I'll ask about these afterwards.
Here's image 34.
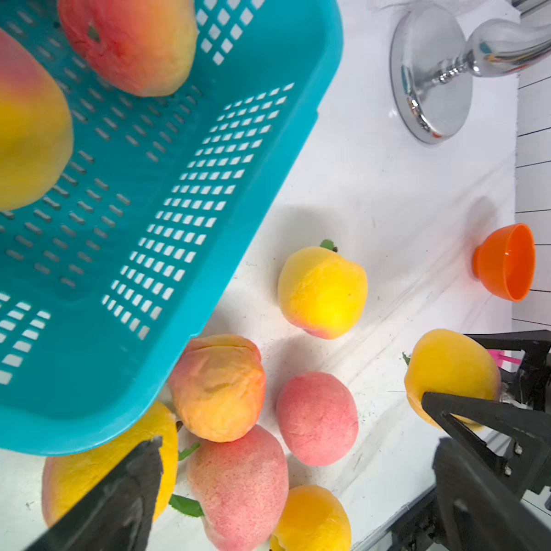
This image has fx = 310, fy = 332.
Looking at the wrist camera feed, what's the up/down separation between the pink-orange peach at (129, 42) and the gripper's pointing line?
Move 11.7 centimeters up.
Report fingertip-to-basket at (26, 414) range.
Something like 10.2 centimeters.
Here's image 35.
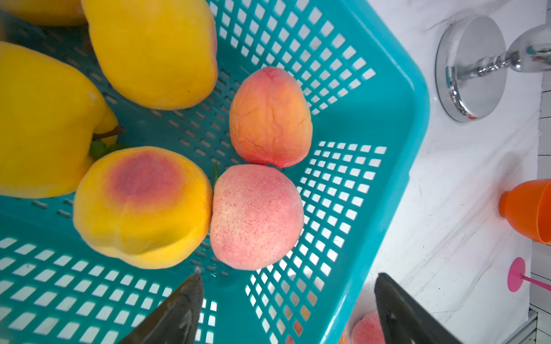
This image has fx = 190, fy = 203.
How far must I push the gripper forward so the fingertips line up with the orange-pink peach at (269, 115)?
7.1 centimeters forward.
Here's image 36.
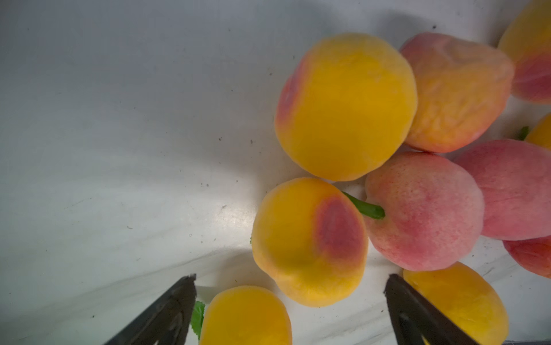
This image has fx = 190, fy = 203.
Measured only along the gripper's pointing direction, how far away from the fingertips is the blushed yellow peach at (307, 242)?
Roughly 1.6 centimeters ahead of the tips.
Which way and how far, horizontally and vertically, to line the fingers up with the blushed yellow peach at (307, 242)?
Move 1.2 centimeters to the right and 0.9 centimeters up.
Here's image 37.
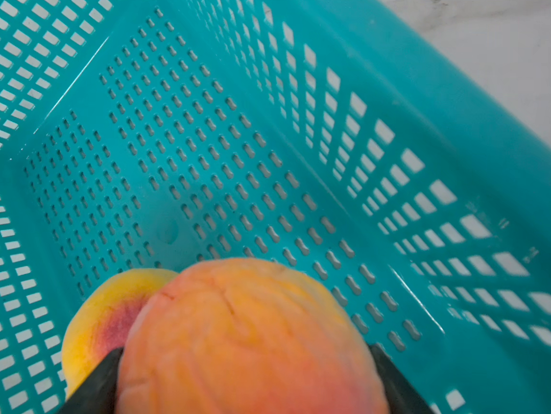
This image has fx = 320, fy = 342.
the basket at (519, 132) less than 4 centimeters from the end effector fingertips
No
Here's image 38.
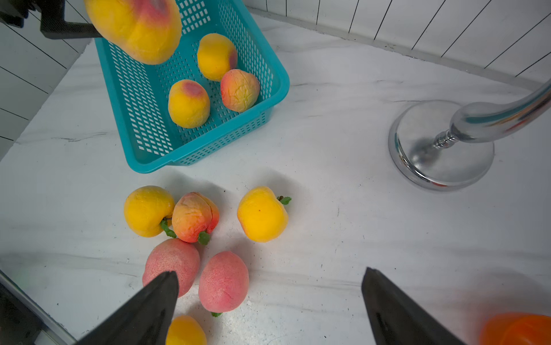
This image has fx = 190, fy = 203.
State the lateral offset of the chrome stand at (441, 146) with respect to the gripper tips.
Probably 27.7 centimeters to the right.
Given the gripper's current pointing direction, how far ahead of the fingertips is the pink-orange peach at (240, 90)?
The pink-orange peach at (240, 90): 29.4 centimeters.
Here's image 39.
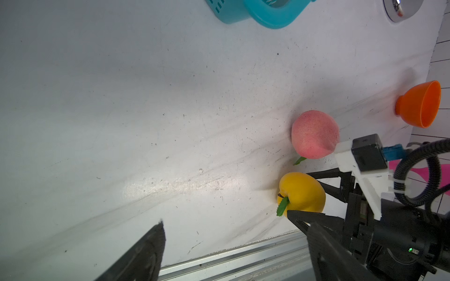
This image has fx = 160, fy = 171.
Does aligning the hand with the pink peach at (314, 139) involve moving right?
Yes
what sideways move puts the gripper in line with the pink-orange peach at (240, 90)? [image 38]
Best guess: 5.1 centimeters to the left.
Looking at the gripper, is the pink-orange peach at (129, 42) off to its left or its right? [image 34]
Easy: left.
